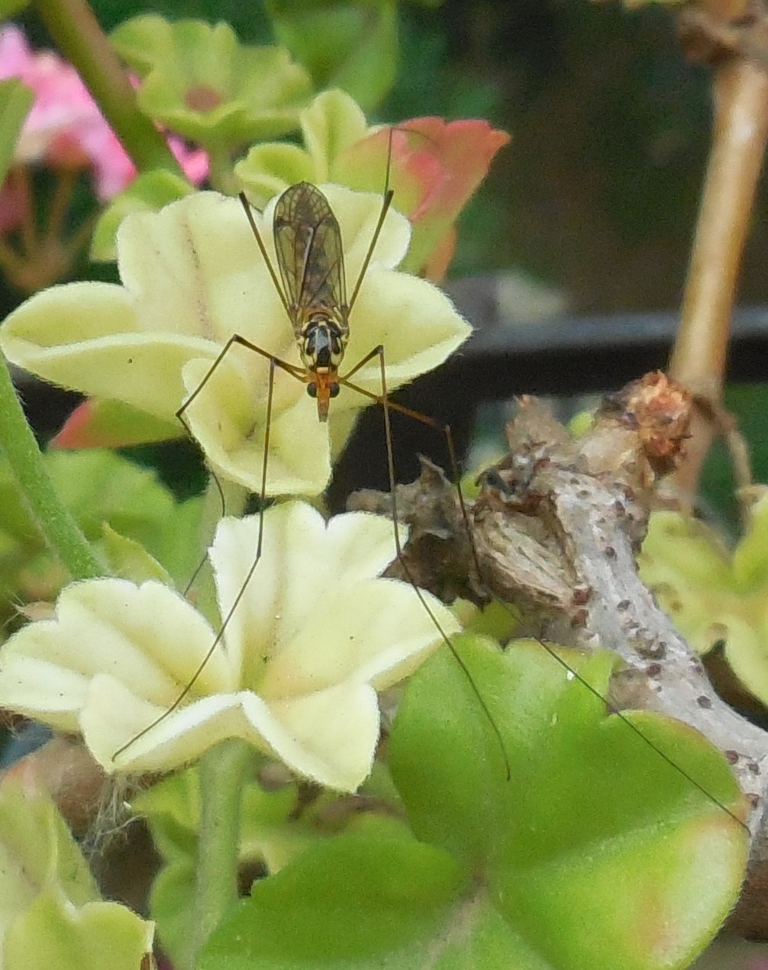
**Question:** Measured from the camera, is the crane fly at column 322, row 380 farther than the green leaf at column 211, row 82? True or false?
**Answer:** false

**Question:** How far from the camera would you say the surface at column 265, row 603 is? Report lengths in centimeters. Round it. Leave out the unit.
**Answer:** 9

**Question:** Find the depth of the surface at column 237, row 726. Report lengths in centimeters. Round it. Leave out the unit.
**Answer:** 8

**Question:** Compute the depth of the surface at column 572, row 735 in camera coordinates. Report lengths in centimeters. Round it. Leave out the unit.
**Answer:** 9

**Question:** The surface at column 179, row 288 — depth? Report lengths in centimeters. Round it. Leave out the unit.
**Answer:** 10

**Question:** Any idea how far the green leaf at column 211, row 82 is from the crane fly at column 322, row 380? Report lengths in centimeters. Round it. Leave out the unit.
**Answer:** 5

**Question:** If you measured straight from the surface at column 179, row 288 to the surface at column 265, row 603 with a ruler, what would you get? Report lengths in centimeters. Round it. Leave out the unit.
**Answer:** 2

